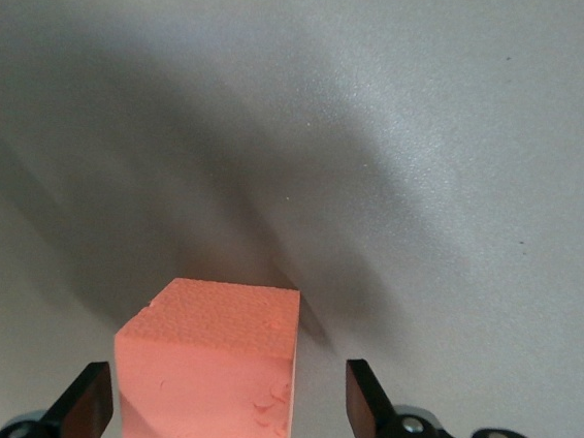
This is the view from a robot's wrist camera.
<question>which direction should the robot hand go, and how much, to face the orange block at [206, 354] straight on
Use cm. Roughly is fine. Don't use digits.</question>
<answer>Left by one centimetre; up by two centimetres</answer>
